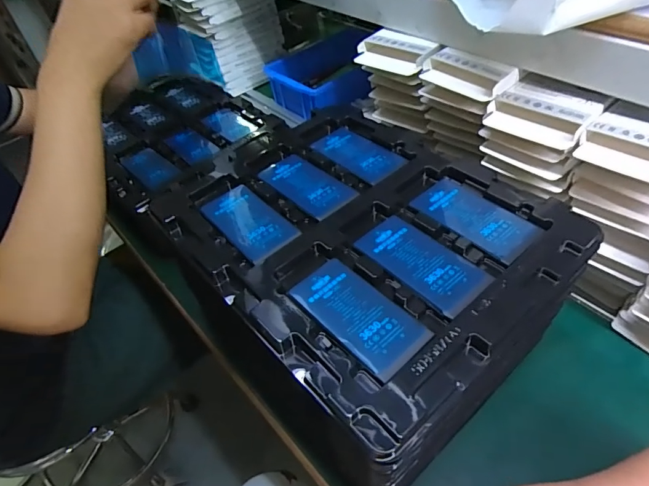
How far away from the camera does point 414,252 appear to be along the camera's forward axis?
0.938ft

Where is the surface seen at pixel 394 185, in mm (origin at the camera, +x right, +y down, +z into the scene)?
(55, -45, 330)

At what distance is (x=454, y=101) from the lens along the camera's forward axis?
403 mm

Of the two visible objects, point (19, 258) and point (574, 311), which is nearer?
point (19, 258)

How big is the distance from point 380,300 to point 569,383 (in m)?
0.220

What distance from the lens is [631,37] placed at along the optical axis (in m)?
0.310

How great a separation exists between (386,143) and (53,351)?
60.2cm

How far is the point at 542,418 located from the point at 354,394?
0.725 feet

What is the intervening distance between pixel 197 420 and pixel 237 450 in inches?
5.59

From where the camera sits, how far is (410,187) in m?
0.338

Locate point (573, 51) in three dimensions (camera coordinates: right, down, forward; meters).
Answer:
(0.200, -0.154, 0.343)

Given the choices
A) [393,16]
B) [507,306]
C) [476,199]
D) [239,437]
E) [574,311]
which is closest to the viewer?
[507,306]

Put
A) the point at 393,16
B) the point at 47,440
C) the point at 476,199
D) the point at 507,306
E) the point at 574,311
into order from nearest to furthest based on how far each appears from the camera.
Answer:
the point at 507,306 → the point at 476,199 → the point at 574,311 → the point at 393,16 → the point at 47,440

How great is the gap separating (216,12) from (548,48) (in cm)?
52.5

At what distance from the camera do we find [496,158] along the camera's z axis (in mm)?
393

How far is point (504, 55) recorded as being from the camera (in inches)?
15.11

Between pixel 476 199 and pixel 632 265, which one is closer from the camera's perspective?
pixel 476 199

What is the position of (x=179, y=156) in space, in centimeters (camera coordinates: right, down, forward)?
(-18.1, -10.8, 52.5)

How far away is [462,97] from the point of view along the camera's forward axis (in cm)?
39.4

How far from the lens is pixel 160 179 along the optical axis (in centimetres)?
49.3

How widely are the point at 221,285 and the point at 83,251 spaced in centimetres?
18.8

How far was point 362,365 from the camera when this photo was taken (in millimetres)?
230

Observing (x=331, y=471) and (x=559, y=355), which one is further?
(x=559, y=355)
